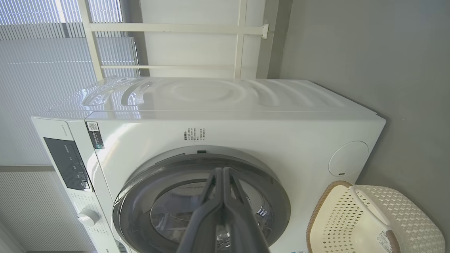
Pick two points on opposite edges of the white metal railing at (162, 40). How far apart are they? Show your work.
Actual size ≈ 68.8 cm
Opposite edges: (86, 40), (243, 40)
Apparent size = 243 - 86 = 157 px
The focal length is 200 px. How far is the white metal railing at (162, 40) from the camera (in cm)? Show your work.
Depth = focal length · actual size / apparent size = 200 · 68.8 / 157 = 87.6 cm
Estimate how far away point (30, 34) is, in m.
0.825
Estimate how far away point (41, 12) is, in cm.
78.7
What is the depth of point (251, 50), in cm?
95.8
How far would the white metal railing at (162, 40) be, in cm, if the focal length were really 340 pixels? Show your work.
Depth = focal length · actual size / apparent size = 340 · 68.8 / 157 = 149.0 cm
